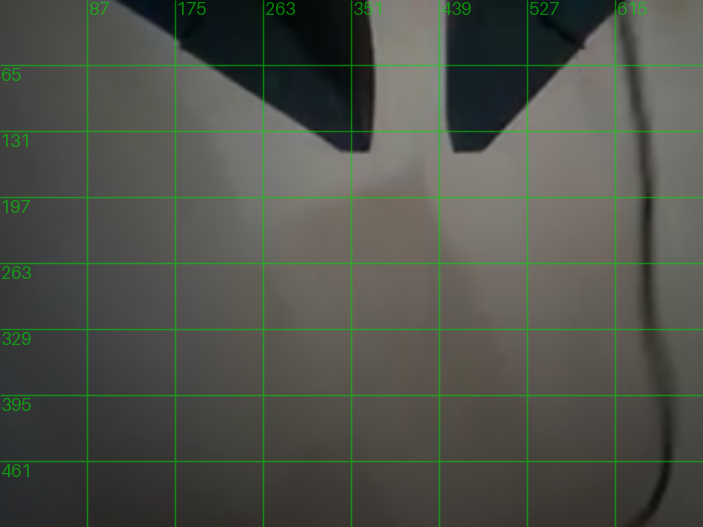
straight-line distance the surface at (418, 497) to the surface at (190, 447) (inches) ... 2.4
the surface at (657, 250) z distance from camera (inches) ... 6.8
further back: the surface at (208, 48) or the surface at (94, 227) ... surface at (94, 227)
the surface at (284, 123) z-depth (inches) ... 7.6
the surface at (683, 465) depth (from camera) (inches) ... 7.3
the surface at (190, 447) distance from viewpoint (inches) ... 9.0
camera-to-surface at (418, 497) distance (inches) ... 8.3
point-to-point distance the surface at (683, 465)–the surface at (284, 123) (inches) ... 4.7
